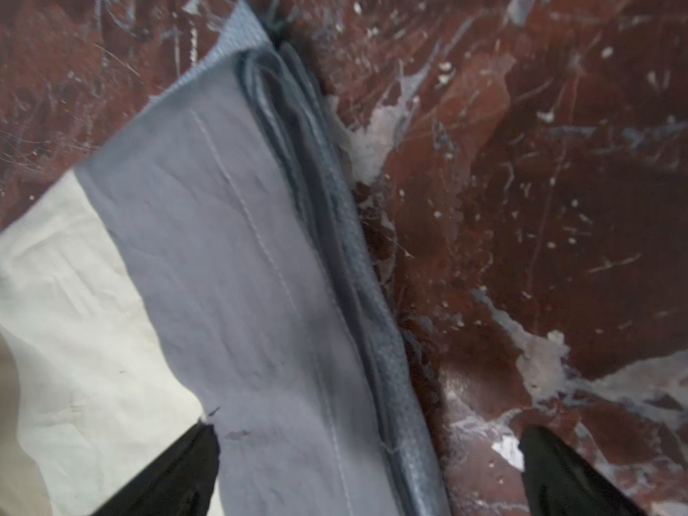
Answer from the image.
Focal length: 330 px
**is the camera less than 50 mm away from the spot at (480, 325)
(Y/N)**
N

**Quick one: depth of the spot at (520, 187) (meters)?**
~0.106 m

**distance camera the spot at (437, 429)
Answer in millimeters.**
~130 mm

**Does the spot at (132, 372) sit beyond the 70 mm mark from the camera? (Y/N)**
Y

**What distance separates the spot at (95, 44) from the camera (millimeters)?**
~180 mm

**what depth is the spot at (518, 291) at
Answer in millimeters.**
~111 mm

